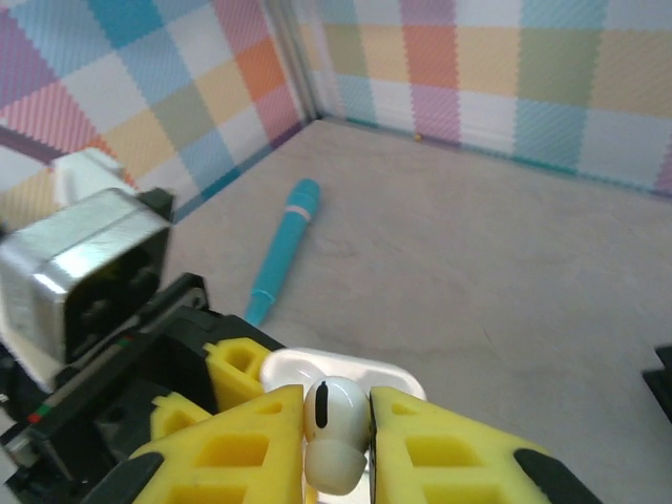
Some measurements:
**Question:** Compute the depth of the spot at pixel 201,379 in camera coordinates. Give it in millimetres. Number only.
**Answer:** 170

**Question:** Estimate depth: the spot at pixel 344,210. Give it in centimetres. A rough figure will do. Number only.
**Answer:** 60

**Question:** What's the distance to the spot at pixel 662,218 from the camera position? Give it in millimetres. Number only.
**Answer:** 443

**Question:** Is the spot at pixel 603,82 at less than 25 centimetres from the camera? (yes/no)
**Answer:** No.

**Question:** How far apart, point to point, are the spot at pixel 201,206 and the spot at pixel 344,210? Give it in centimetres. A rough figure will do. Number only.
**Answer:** 27

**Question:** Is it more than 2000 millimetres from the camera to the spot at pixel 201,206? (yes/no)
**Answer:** No.

